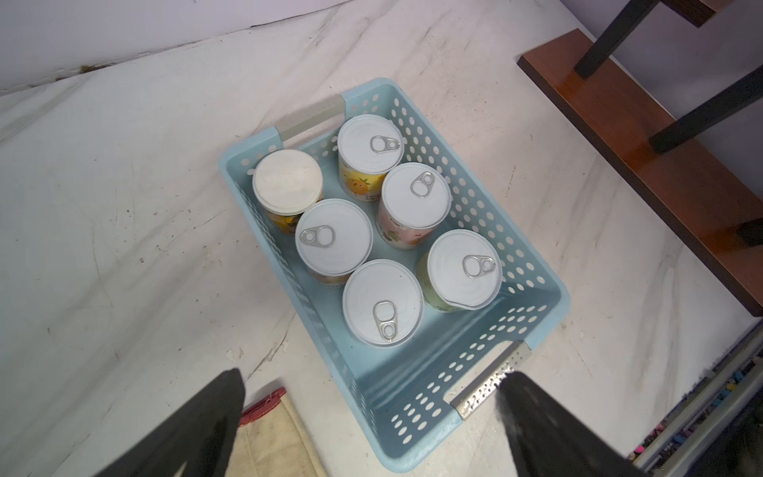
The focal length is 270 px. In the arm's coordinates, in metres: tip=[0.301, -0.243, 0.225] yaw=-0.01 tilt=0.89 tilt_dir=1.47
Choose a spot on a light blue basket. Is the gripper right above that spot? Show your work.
Light blue basket: at (393, 383)
Spot straight below the gripper: (356, 369)
Offset right in the picture ≈ 0.040 m
Offset up in the picture ≈ -0.013 m
Picture right, in the arm's axes = (cos(yaw), sin(yaw)) = (cos(-0.01), sin(-0.01)) = (1.000, -0.010)
Picture up, in the arm's axes = (-sin(yaw), cos(yaw)) = (0.010, 1.000)
Move = offset right · picture right + offset up · picture up = 0.040 · (1.000, -0.010) + (-0.013) · (0.010, 1.000) = (0.040, -0.013) m
New position = tip + move = (0.301, -0.243) + (0.040, -0.013) = (0.341, -0.256) m
Distance to move = √(0.040² + (-0.013)²) = 0.042 m
Lined up (within 0.02 m)? 0.042 ≥ 0.02, so no
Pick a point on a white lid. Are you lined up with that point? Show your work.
White lid: at (382, 284)
Spot straight below the gripper: (356, 369)
Offset right in the picture ≈ 0.022 m
Offset up in the picture ≈ 0.069 m
Picture right, in the arm's axes = (cos(yaw), sin(yaw)) = (cos(-0.01), sin(-0.01)) = (1.000, -0.010)
Picture up, in the arm's axes = (-sin(yaw), cos(yaw)) = (0.010, 1.000)
Move = offset right · picture right + offset up · picture up = 0.022 · (1.000, -0.010) + 0.069 · (0.010, 1.000) = (0.023, 0.069) m
New position = tip + move = (0.301, -0.243) + (0.023, 0.069) = (0.324, -0.174) m
Distance to move = √(0.023² + 0.069²) = 0.073 m
Lined up (within 0.02 m)? 0.073 ≥ 0.02, so no
